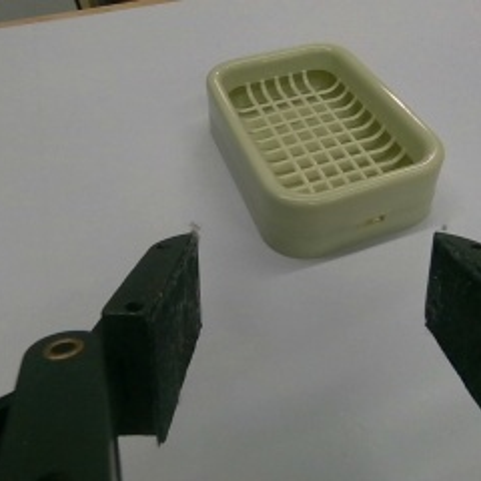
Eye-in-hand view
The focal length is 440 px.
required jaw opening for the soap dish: 0.090 metres
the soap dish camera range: 0.214 metres
